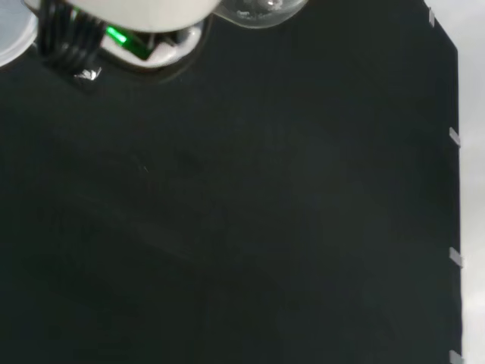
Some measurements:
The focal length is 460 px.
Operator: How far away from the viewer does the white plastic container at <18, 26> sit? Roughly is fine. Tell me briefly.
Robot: Maybe 34 cm.
